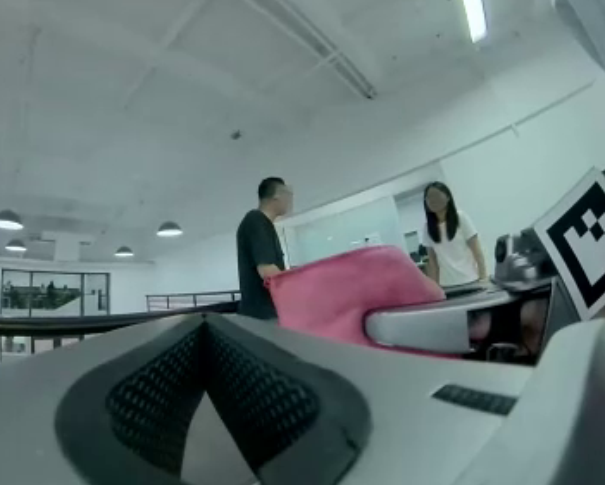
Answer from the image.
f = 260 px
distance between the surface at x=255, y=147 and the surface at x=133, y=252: 4.81 meters
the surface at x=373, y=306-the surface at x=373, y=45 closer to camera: The surface at x=373, y=306
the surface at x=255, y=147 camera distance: 4.66 meters
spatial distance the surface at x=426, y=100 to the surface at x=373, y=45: 1.09 meters
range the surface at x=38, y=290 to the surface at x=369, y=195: 8.23 meters
